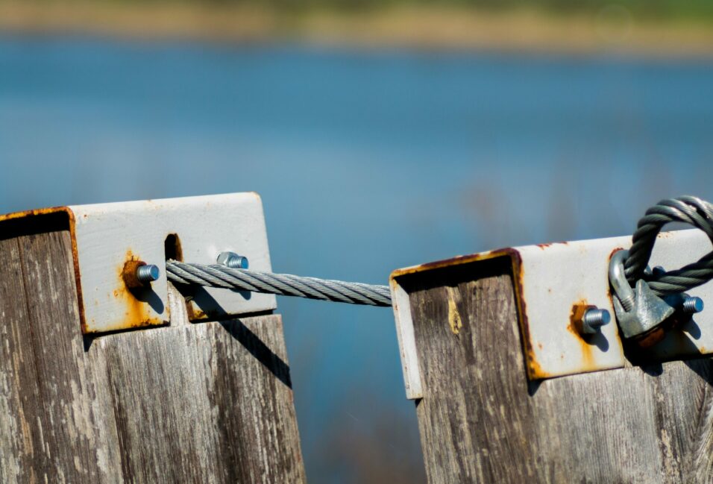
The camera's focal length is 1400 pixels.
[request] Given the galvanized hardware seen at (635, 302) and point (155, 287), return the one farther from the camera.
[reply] point (155, 287)
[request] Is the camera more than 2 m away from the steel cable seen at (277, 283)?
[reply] Nope.
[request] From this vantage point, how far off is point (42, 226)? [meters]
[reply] 1.38
